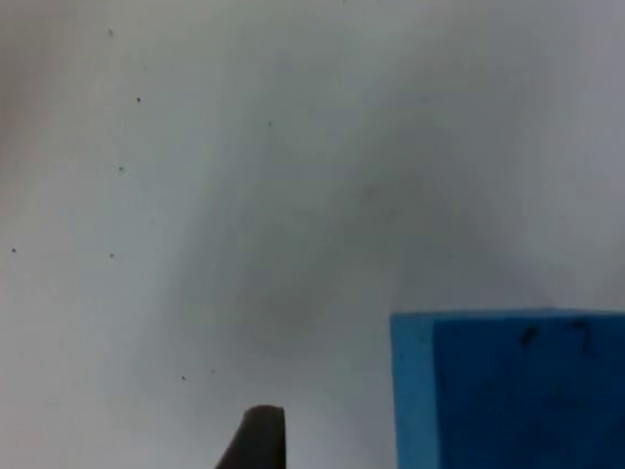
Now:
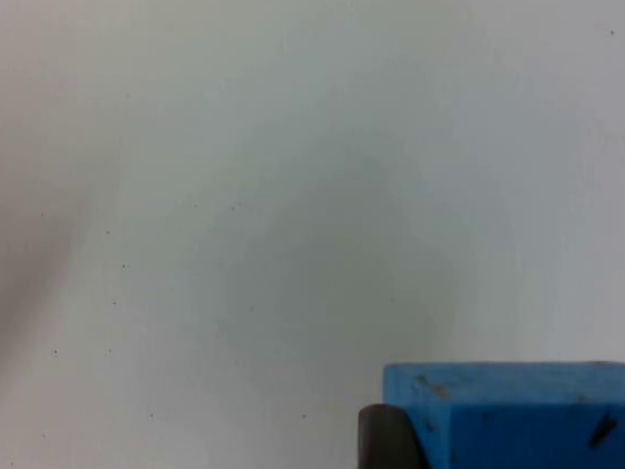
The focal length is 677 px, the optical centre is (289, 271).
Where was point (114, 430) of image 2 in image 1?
[117, 403]
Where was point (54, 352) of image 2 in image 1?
[11, 258]
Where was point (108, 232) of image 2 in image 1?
[110, 37]
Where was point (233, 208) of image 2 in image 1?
[343, 3]
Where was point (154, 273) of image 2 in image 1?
[193, 122]
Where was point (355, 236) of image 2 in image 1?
[572, 70]
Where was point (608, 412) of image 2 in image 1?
on the gripper
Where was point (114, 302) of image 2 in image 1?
[119, 173]
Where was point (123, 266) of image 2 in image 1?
[136, 106]
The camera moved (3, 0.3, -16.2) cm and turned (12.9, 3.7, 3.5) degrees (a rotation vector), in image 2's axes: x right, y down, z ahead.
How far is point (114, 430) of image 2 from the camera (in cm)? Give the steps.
In image 1: (117, 403)
Lens distortion: small
With the camera's turn undone = (117, 403) rotated by (-12.9, -3.7, -3.5) degrees = (68, 589)
Disparity in y = 589 - 430 = 159 px
Pixels from centre = 589 - 271 = 318 px
Depth = (focal length * move down - pixels from centre * move ahead) / disparity = (677 * 0.3 - 318 * (-16.2)) / 159 = (203.1 - (-5151.6)) / 159 = 5354.7 / 159 = 33.7 cm
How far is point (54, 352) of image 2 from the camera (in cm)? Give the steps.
In image 1: (11, 258)
Lens distortion: small
With the camera's turn undone = (11, 258) rotated by (-12.9, -3.7, -3.5) degrees = (-45, 434)
Disparity in x = -45 - 54 = -99 px
Pixels from centre = -45 - 289 = -334 px
Depth = (focal length * move right - pixels from centre * move ahead) / disparity = (677 * 3 - (-334) * (-16.2)) / (-99) = (2031 - 5410.8) / (-99) = -3379.8 / (-99) = 34.1 cm
